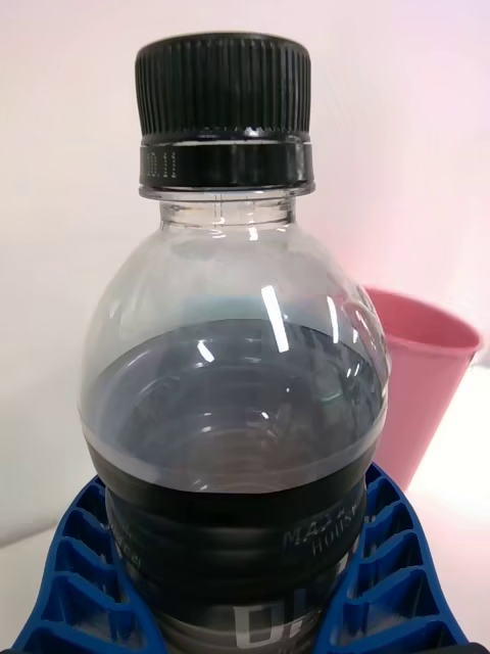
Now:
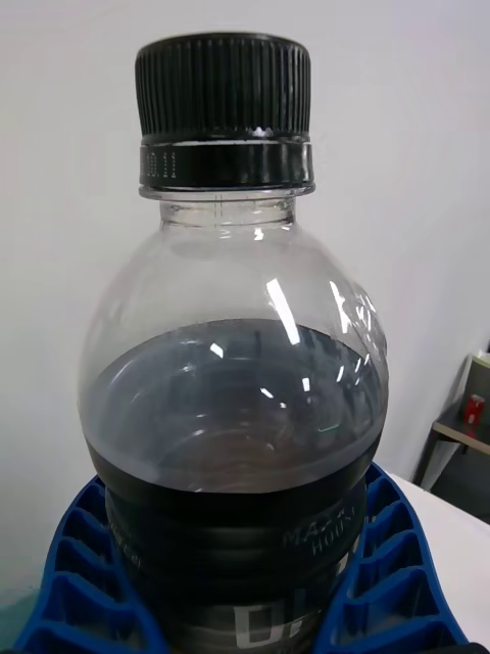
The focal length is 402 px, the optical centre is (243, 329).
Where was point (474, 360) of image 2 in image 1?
out of view
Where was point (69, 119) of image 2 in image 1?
out of view
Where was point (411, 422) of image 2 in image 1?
out of view
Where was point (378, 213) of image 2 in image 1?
out of view
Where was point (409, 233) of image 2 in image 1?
out of view
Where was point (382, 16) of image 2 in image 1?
out of view
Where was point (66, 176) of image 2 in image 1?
out of view
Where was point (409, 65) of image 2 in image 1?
out of view
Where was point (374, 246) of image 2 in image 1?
out of view
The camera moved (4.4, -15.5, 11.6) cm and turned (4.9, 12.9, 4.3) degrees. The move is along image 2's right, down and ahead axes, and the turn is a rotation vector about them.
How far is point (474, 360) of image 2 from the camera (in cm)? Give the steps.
Same point in image 1: out of view, so can't triangulate
Depth ≈ 130.0 cm
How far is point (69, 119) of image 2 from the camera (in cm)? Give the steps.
Same point in image 1: out of view, so can't triangulate
Depth ≈ 19.5 cm
